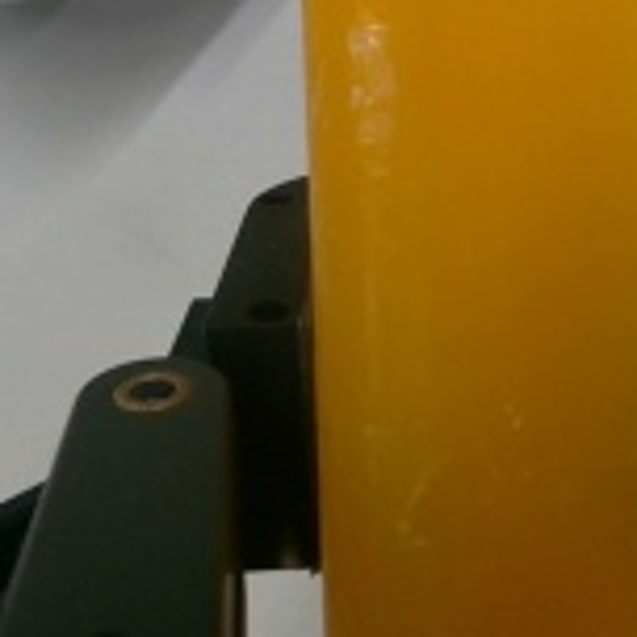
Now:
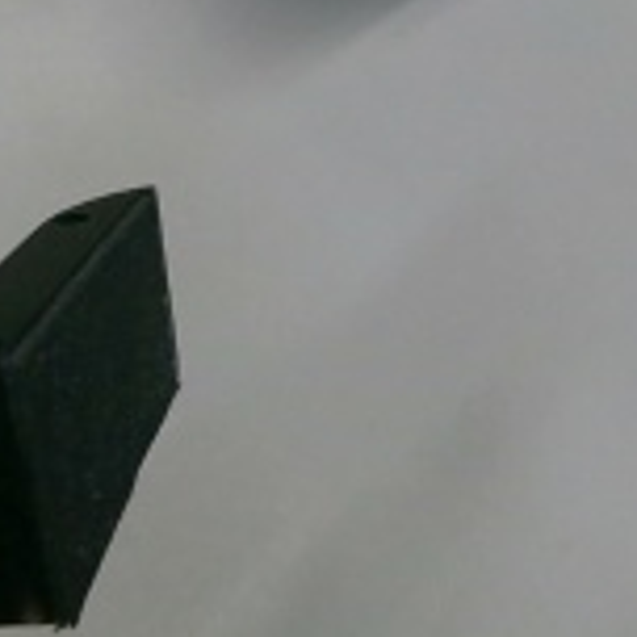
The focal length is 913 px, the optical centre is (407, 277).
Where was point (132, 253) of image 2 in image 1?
on the gripper
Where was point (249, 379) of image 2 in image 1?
hidden
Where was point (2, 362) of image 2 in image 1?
on the gripper
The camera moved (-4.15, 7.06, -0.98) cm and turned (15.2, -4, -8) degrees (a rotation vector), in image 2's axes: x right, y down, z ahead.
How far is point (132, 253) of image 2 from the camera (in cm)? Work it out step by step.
Same point in image 1: it moves with the camera, so can't triangulate
Depth by eye ≈ 9.7 cm
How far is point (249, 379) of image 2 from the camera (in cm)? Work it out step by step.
Same point in image 1: hidden, so can't triangulate
Depth by eye ≈ 18.7 cm
